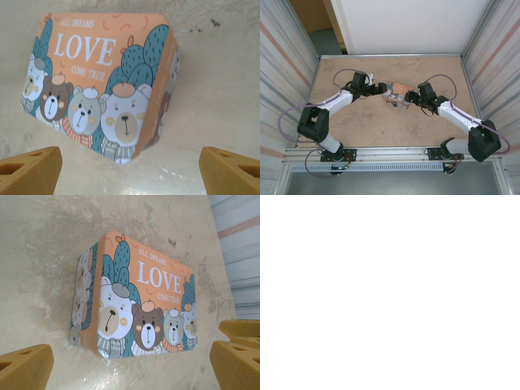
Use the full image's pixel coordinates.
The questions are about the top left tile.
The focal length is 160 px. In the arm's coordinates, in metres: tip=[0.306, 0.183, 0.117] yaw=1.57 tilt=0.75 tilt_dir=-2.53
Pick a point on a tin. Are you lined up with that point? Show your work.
Tin: at (101, 81)
Where the gripper would land if it went straight down: (173, 135)
Gap right in the image ≈ -0.046 m
Gap up in the image ≈ 0.054 m
Image right, in the arm's axes = (cos(yaw), sin(yaw)) = (cos(1.57), sin(1.57)) = (0.001, 1.000)
Image up, in the arm's axes = (-sin(yaw), cos(yaw)) = (-1.000, 0.001)
Move = gap right × image right + gap up × image up = -0.046 × (0.001, 1.000) + 0.054 × (-1.000, 0.001) = (-0.054, -0.046) m
Goal = tip + move = (0.306, 0.183) + (-0.054, -0.046) = (0.252, 0.137) m
Length of the move = √((-0.054)² + (-0.046)²) = 0.071 m
Lined up (within 0.02 m)? 0.071 ≥ 0.02, so no
